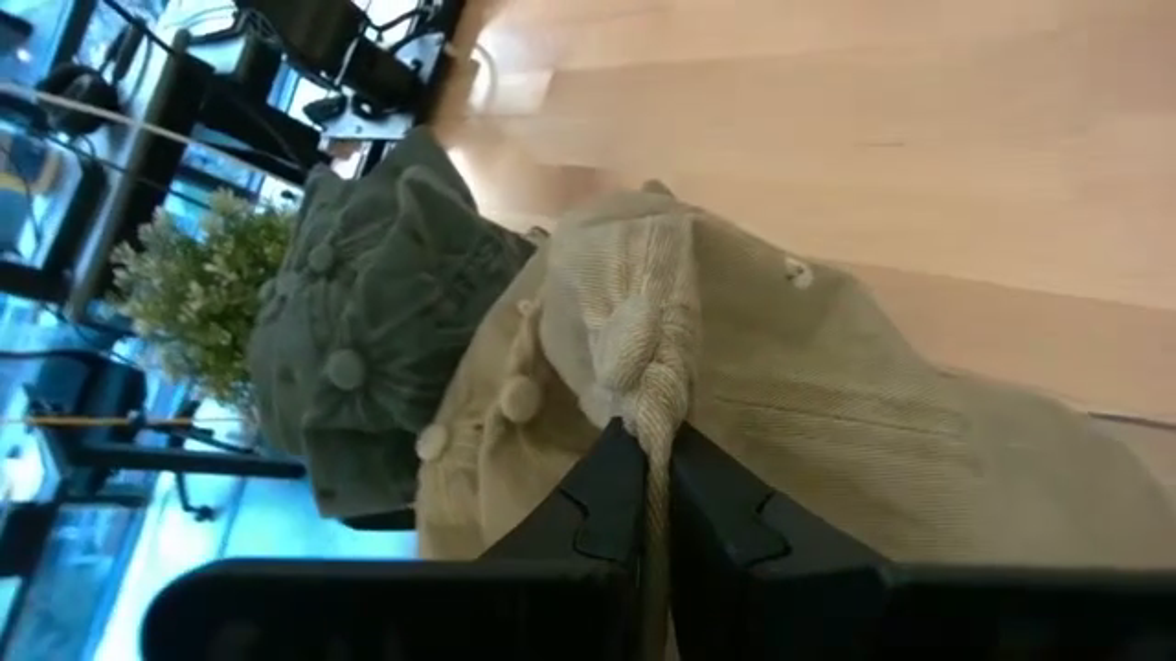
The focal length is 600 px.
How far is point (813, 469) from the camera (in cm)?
16.2
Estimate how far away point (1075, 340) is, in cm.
27.7
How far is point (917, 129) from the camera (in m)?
0.344
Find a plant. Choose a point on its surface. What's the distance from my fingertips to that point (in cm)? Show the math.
Where the fingertips would meet: at (648, 440), depth: about 11.0 cm
Plant: at (190, 281), depth: about 44.6 cm
Forward = object depth - fingertip depth = 44.6 - 11.0 = 33.6 cm
Right of the fingertips: about -31.5 cm
Down from the fingertips: about -6.1 cm
Distance = sqrt(forward^2 + right^2 + down^2) = sqrt(33.6^2 + (-31.5)^2 + (-6.1)^2) = 46.5 cm
